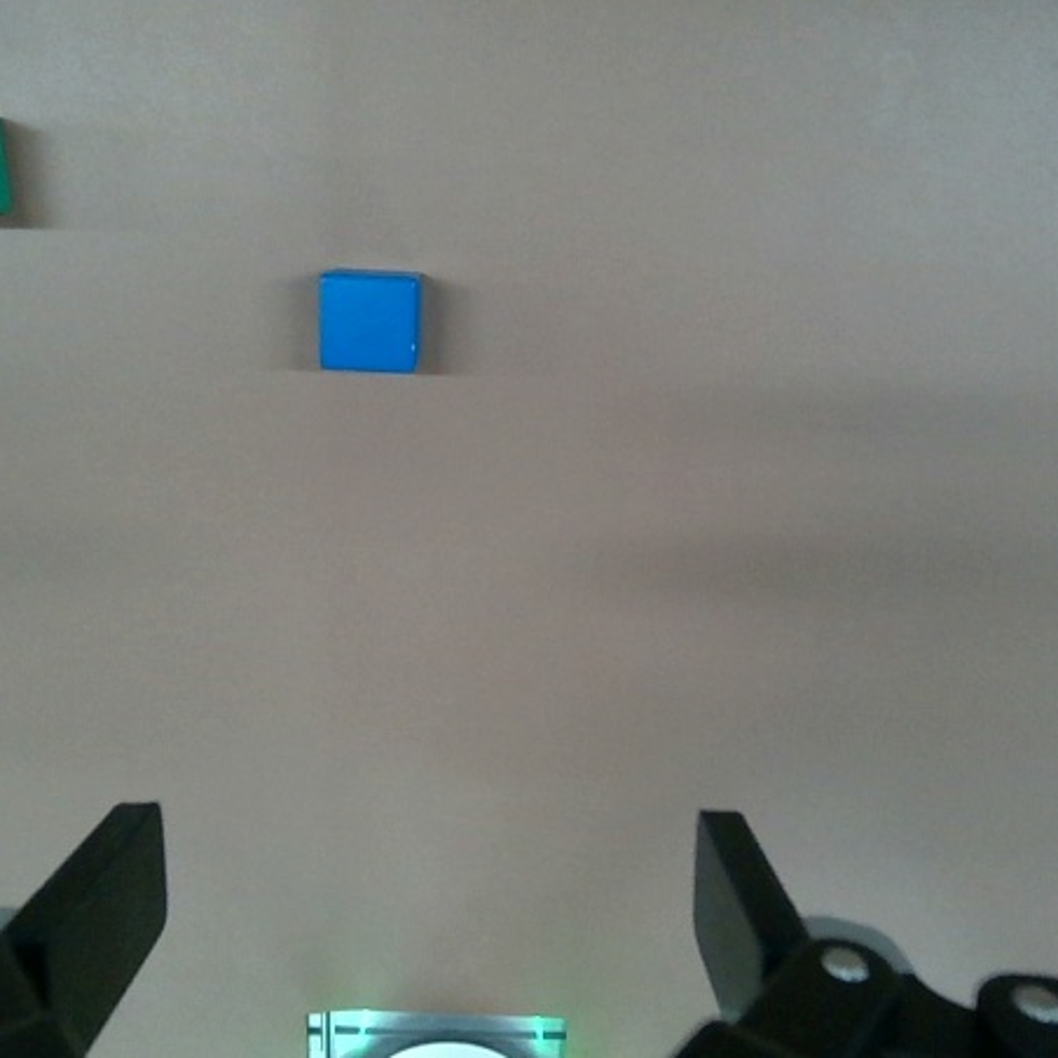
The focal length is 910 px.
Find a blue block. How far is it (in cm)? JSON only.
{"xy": [371, 307], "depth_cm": 47.1}
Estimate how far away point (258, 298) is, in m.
0.51
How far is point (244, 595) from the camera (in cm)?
56.9
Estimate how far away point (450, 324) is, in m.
0.52
